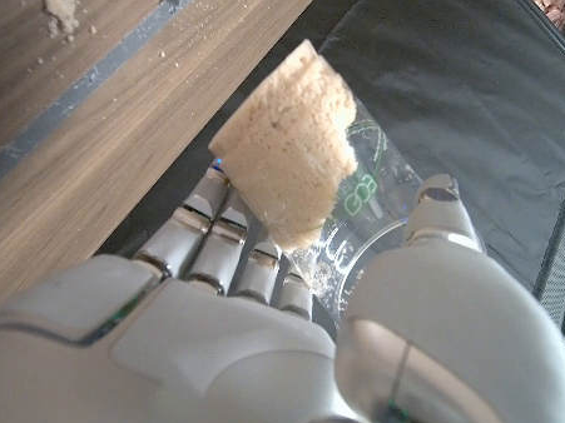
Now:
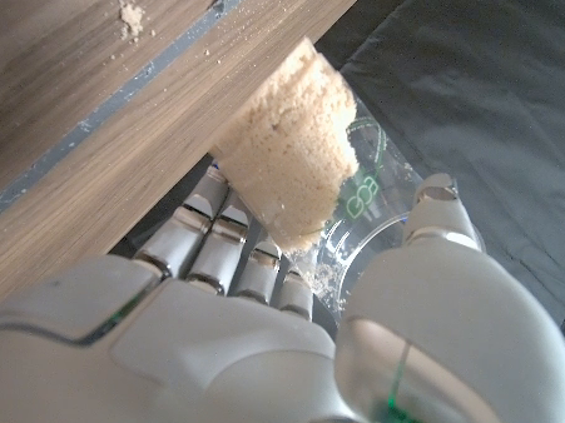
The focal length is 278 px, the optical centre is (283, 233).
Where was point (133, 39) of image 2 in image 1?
[67, 37]
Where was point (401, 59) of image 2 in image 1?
[362, 57]
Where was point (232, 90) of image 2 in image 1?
[193, 97]
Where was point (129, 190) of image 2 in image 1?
[81, 219]
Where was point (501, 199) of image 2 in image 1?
[466, 188]
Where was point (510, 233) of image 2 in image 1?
[477, 219]
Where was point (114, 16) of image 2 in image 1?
[36, 7]
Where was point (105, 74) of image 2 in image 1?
[33, 83]
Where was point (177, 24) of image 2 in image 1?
[123, 19]
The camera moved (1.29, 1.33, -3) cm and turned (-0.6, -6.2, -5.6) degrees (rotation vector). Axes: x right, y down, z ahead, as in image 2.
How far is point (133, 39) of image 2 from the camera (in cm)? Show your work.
Same point in image 1: (67, 37)
Lens distortion: small, but non-square pixels can throw off triangulation
Depth: about 19.5 cm
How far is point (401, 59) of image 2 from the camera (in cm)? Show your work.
Same point in image 1: (362, 57)
Lens distortion: small, but non-square pixels can throw off triangulation
Depth: about 64.2 cm
